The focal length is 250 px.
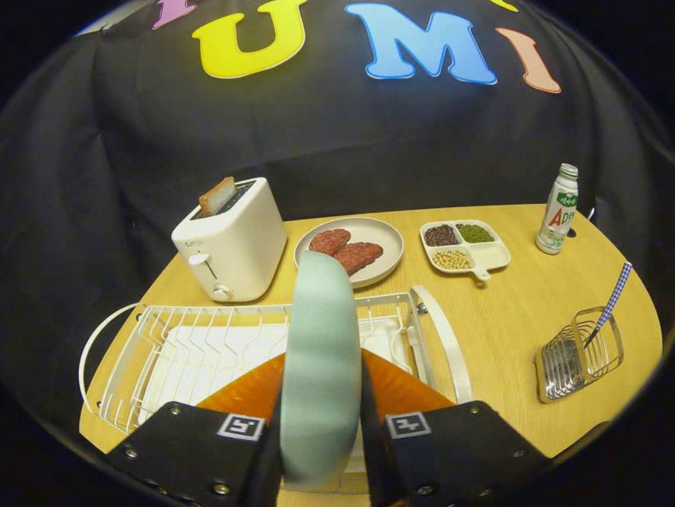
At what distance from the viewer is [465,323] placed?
301 mm

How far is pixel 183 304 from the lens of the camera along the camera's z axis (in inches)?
16.53

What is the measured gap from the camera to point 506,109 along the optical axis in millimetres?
422

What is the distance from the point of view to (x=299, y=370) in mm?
85

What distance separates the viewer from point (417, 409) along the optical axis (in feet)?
0.243

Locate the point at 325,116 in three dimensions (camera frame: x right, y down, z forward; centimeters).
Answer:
(-2.4, -34.1, 47.2)

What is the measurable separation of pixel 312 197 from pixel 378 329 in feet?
1.304

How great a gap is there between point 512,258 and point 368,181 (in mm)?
367

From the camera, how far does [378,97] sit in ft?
1.447

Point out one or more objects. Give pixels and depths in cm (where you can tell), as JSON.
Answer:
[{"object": "wooden table", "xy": [499, 321], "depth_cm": 28.8}, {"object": "small bottle", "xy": [557, 210]}, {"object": "pale green plate", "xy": [320, 352]}, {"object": "grey plate", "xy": [388, 241], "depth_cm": 47.0}, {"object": "white toaster", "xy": [231, 241], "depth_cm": 32.5}, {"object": "small wire basket", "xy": [578, 356]}]

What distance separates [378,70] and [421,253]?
463mm

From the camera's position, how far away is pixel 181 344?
32.4 centimetres

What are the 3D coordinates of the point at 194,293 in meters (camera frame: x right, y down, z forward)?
(-0.286, 0.092, 0.442)

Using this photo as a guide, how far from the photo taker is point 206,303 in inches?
16.31

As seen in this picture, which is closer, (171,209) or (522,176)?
(522,176)

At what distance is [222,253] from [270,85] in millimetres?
439

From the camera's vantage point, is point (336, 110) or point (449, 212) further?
point (449, 212)

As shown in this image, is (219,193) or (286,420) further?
(219,193)
